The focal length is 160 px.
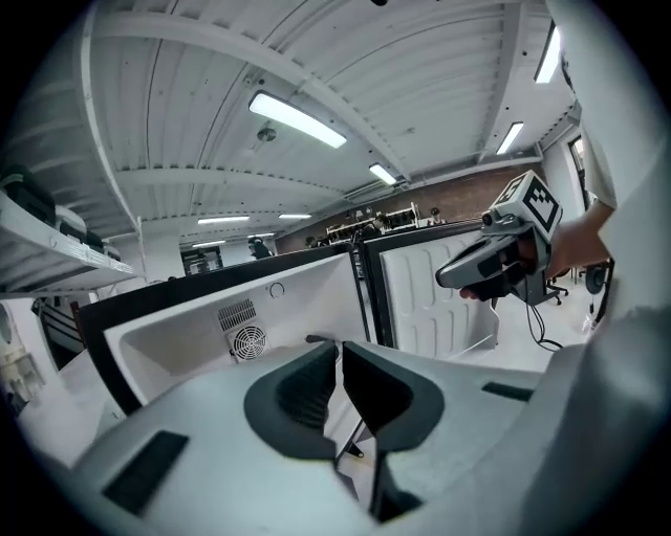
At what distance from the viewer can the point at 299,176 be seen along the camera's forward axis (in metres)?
3.040

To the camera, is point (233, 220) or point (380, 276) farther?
point (233, 220)

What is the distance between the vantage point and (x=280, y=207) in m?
4.316

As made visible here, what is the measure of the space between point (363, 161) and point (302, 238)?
2863 millimetres

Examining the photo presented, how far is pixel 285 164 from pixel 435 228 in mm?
2982

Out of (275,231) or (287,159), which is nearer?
(287,159)

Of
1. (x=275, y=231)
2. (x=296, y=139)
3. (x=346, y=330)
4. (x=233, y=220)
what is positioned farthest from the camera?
(x=275, y=231)

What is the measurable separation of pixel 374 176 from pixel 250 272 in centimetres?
438.9

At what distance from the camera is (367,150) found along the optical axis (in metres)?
2.491

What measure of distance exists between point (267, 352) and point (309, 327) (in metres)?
0.141

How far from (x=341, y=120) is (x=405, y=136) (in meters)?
1.251

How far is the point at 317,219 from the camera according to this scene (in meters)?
4.717

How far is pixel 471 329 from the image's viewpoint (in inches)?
15.07

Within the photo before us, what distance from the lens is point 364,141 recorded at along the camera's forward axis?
7.069ft

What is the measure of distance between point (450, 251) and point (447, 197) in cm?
461.0

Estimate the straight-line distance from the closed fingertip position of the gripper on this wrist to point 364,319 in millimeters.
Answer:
269

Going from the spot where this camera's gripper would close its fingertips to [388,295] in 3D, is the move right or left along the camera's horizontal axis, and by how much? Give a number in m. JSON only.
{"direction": "right", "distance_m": 0.104}

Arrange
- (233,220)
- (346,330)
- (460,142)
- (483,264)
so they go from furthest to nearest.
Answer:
(233,220) > (460,142) > (346,330) > (483,264)

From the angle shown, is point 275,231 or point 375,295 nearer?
point 375,295

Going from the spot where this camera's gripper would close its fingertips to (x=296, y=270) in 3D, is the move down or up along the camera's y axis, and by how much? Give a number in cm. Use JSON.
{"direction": "up", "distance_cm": 4.5}

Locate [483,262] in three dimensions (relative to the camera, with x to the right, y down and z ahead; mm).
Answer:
(166, -3, 142)

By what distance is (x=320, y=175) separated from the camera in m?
3.206

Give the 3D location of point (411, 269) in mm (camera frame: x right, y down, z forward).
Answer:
(170, 10, 345)

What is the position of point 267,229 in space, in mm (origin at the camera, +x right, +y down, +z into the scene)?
(-2159, -1101, 4619)

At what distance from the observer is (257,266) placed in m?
0.180

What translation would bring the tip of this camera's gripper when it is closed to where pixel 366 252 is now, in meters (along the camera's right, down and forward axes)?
(0.053, -0.079, 0.216)

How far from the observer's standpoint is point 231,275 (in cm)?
15.2
